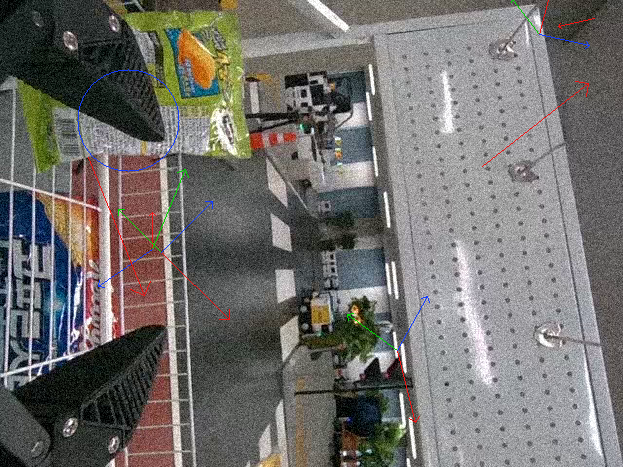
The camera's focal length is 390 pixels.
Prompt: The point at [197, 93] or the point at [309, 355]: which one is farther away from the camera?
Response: point at [309, 355]

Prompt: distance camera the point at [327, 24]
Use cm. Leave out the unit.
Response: 43.5

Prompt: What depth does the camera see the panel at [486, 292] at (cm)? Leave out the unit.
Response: 41.1

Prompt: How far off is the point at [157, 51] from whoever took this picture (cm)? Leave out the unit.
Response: 38.1

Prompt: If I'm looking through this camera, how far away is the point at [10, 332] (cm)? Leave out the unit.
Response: 38.0

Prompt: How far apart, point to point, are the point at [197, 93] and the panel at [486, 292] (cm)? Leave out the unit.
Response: 38.0

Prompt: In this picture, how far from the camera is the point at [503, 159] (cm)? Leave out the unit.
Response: 42.6

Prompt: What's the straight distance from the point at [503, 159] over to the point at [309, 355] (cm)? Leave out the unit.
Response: 651.4

